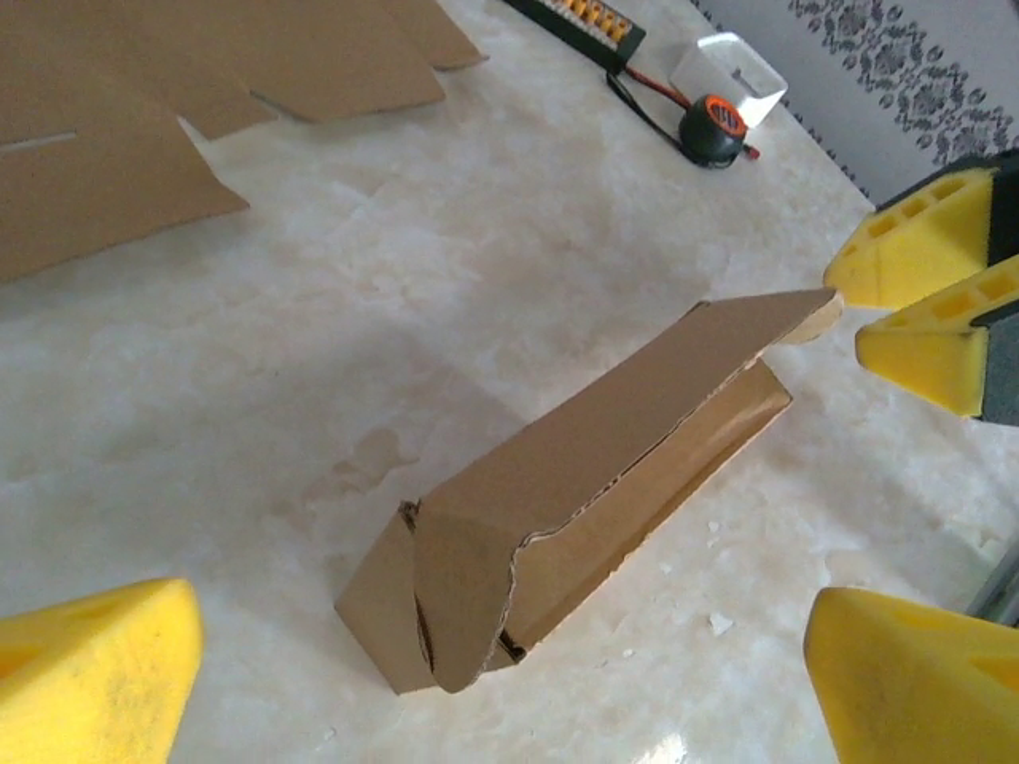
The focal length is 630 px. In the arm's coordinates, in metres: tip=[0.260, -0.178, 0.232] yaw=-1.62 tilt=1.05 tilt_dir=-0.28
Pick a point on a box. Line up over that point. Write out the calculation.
Box: pixel (483, 564)
Going straight down, the gripper lands at: (320, 712)
Offset right in the picture: about 0.011 m
Offset up in the picture: about 0.020 m
Picture right, in the arm's axes = (cos(yaw), sin(yaw)) = (cos(-1.62), sin(-1.62)) = (-0.049, -0.999)
Picture up, in the arm's axes = (-sin(yaw), cos(yaw)) = (0.999, -0.049)
Move = offset right * picture right + offset up * picture up = 0.011 * (-0.049, -0.999) + 0.020 * (0.999, -0.049) = (0.019, -0.012) m
Goal = tip + move = (0.260, -0.178) + (0.019, -0.012) = (0.279, -0.190) m
Length of the move = sqrt(0.019^2 + (-0.012)^2) = 0.022 m
Lined up already (within 0.02 m)? 0.022 >= 0.02, so no
